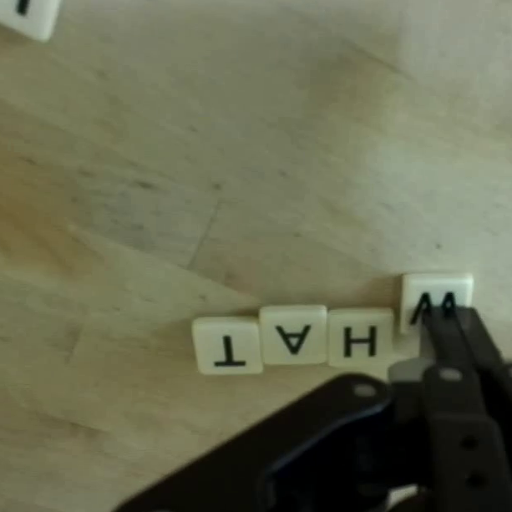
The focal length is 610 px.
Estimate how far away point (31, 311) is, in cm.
16.8
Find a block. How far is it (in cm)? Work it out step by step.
Pixel: (225, 335)
Edges: (195, 346), (260, 346)
Apparent size = 260 − 195 = 65 px
True size ≈ 1.8 cm
Distance = focal length × true size / apparent size = 610 × 1.8 / 65 = 16.9 cm
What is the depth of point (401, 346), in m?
0.179
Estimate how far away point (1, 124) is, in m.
0.138
